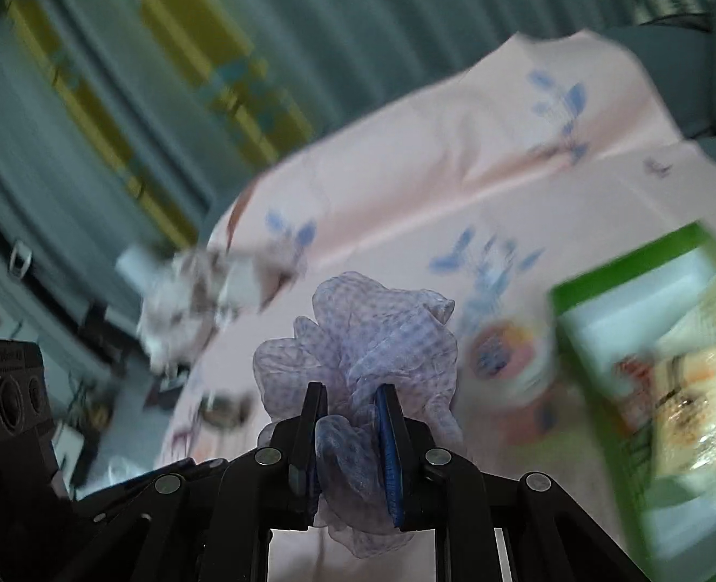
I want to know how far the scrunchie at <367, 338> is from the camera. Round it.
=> 14 cm
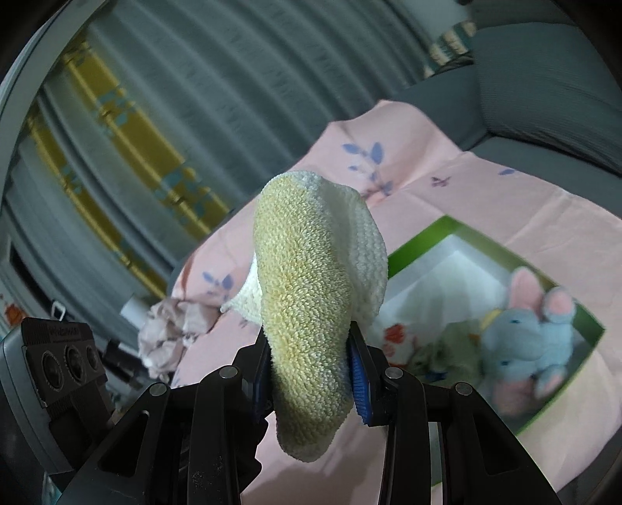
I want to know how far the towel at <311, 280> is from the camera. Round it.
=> 10 cm
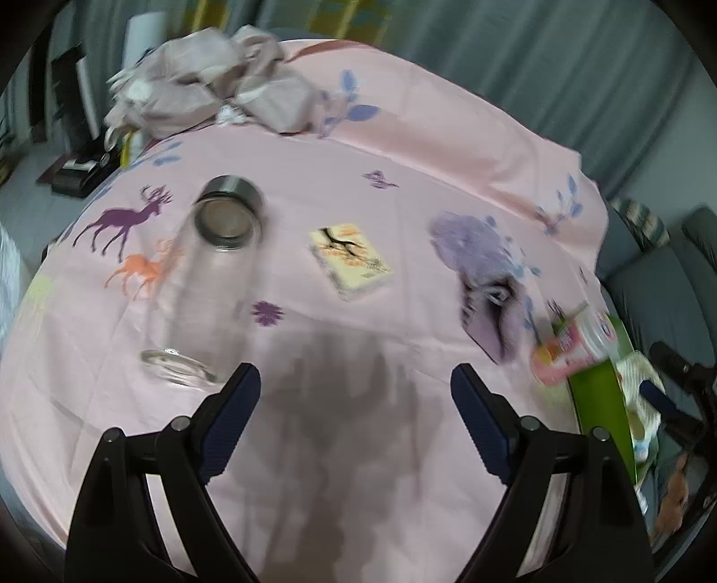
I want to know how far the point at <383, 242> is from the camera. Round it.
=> 31 cm
